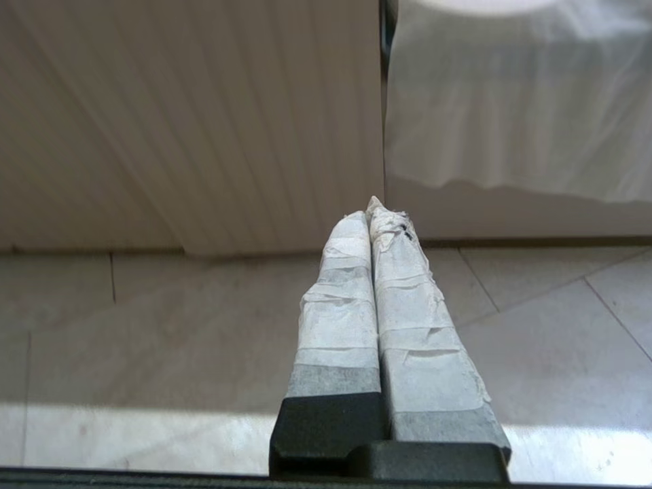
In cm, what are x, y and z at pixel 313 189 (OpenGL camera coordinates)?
(-2.2, 9.8, -76.9)

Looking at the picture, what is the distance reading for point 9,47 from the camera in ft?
1.898

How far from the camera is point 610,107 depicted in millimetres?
588

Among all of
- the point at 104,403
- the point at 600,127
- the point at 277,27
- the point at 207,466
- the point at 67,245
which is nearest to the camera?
the point at 277,27

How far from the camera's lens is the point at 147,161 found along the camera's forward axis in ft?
2.437

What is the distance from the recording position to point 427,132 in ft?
2.152

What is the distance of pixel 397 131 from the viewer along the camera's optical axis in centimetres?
65.9

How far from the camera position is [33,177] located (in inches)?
31.46

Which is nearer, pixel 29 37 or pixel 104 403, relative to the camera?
pixel 29 37

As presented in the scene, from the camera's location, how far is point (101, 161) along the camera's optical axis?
752 mm

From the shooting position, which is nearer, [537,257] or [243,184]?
[243,184]

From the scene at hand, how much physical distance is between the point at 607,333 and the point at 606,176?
0.976ft

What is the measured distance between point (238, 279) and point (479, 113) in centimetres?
60.4

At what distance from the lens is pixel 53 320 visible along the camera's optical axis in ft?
3.169

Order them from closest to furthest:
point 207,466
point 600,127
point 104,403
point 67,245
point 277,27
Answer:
point 277,27 < point 600,127 < point 207,466 < point 104,403 < point 67,245

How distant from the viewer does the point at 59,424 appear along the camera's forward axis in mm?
830

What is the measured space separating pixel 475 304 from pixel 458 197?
0.226m

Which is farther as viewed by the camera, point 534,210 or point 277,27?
point 534,210

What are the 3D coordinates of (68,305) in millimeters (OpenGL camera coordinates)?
(-582, -138, -984)

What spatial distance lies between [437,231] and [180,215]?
0.515 meters

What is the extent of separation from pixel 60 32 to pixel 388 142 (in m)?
0.467

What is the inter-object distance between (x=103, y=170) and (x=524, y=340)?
826 millimetres

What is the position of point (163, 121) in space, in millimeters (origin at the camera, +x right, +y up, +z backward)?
(-248, 188, -664)
